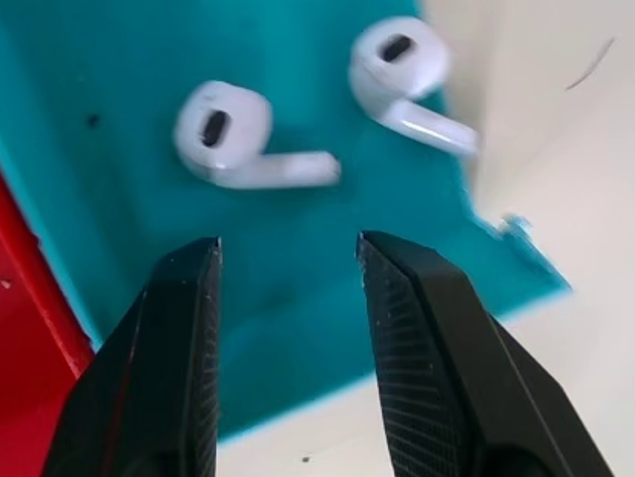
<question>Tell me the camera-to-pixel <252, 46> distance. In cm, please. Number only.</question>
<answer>12</answer>
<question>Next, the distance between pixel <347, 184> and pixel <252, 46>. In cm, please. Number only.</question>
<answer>4</answer>
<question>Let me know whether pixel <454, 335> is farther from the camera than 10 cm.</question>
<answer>No.</answer>
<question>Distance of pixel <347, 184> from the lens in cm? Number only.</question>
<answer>13</answer>
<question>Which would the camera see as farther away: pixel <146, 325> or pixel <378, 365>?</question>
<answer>pixel <378, 365></answer>
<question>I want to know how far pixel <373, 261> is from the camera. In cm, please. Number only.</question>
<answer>9</answer>
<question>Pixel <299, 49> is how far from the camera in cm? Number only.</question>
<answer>12</answer>
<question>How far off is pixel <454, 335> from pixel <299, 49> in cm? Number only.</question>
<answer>7</answer>
